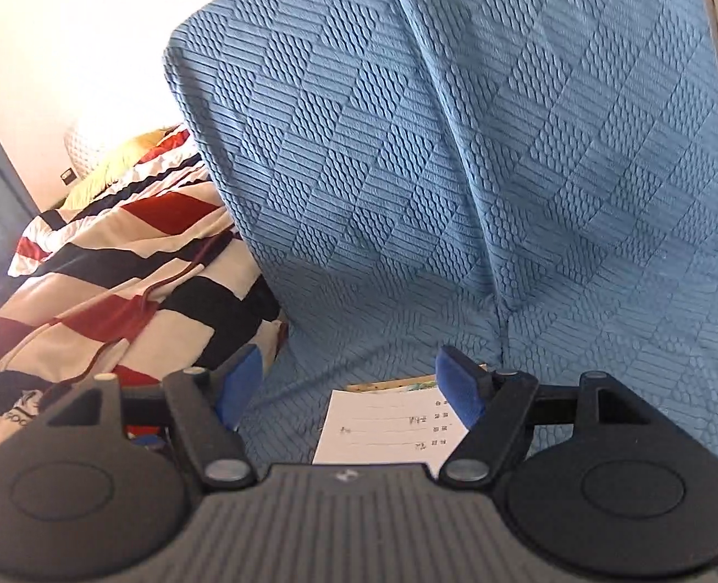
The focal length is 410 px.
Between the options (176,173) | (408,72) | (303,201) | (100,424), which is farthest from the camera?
(176,173)

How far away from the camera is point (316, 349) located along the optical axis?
572 mm

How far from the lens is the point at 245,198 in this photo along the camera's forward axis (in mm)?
563

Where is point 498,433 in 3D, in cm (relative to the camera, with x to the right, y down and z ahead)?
(2.6, 2.7, 7.0)

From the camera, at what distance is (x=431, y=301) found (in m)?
0.56

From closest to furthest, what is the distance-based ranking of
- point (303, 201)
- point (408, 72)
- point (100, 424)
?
1. point (100, 424)
2. point (408, 72)
3. point (303, 201)

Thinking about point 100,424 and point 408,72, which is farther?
point 408,72

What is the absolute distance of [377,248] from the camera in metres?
0.55

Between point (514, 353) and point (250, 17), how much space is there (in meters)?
0.52

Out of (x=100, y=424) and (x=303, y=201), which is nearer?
(x=100, y=424)

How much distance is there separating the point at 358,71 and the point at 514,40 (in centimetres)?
17.9

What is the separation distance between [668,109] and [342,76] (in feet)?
1.25

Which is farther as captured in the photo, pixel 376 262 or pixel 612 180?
pixel 376 262

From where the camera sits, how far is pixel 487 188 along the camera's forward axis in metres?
0.43

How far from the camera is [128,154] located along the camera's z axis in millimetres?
1478

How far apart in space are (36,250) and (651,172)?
186.2cm

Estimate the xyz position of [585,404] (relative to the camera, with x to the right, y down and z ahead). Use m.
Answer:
(0.049, 0.025, 0.076)

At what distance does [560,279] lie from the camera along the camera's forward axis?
504 mm

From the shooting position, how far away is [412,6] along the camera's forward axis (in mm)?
335

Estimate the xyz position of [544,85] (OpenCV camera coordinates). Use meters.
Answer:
(0.204, -0.219, 0.370)

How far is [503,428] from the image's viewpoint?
7.1 cm

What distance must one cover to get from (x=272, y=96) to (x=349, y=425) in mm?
398

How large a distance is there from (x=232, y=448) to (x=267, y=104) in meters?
0.49
